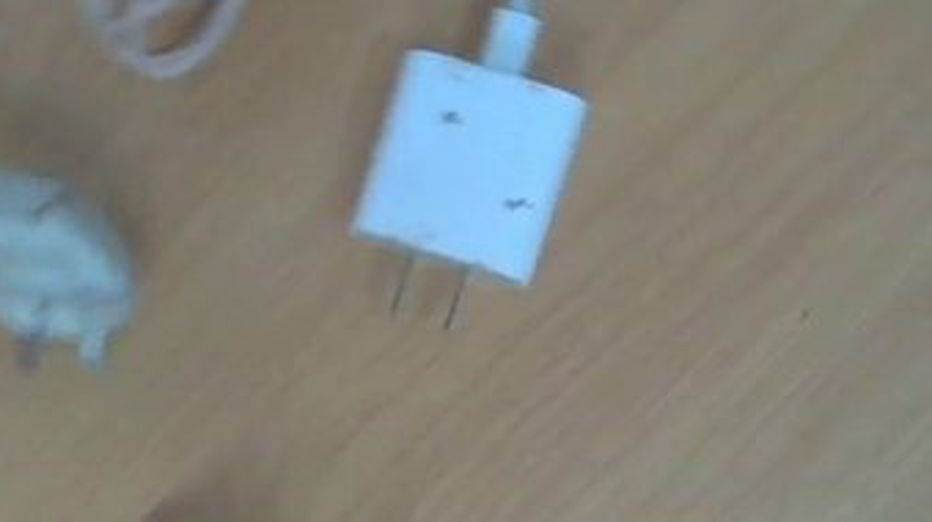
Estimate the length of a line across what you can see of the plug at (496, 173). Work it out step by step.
Real span: about 4.1 cm
Edges: (379, 137), (560, 194)
Span in pixels = sqrt((560 - 379)^2 + (194 - 137)^2) = 190 px
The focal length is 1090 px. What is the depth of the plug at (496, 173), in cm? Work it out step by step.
Depth = focal length * real span / span in pixels = 1090 * 4.1 / 190 = 23.5 cm
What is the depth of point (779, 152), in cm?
25.1
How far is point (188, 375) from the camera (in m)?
0.27
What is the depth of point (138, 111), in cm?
26.8
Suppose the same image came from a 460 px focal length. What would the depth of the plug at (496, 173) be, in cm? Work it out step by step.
Depth = focal length * real span / span in pixels = 460 * 4.1 / 190 = 9.9 cm
